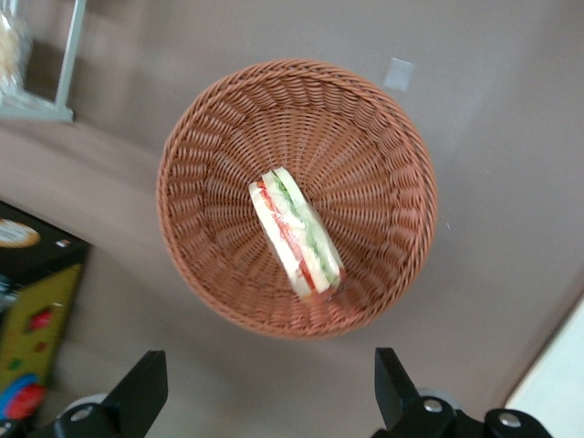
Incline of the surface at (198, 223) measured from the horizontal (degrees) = 63
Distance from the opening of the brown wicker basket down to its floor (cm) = 4.5
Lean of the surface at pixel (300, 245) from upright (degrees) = 50
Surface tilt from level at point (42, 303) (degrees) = 87
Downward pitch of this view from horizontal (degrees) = 76
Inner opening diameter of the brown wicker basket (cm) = 27.4
